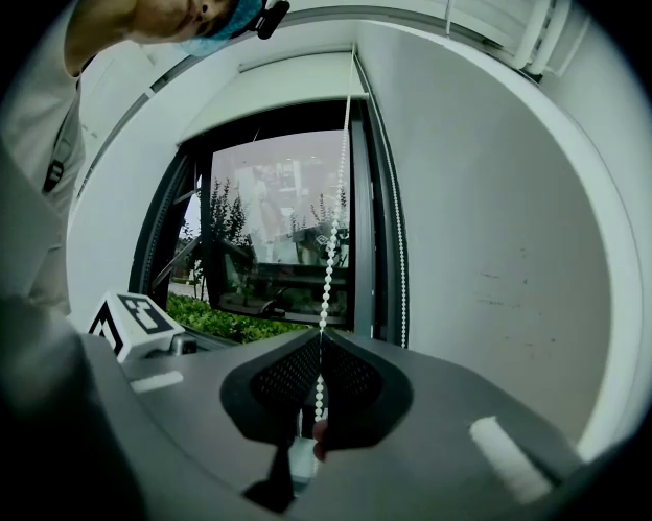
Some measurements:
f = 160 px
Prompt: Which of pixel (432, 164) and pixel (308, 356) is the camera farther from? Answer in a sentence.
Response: Comparing pixel (432, 164) with pixel (308, 356), the object at greater depth is pixel (432, 164).

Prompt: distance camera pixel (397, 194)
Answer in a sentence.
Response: From the lens, pixel (397, 194) is about 10.2 inches away.

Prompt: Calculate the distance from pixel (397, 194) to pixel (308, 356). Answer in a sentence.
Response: The actual distance between pixel (397, 194) and pixel (308, 356) is close to 11.2 inches.

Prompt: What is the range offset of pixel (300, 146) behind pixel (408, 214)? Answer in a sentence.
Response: The camera's distance to pixel (300, 146) is greater than its distance to pixel (408, 214) by 11.1 inches.

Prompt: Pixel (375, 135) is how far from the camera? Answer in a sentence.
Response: The distance from the camera to pixel (375, 135) is 11.7 inches.

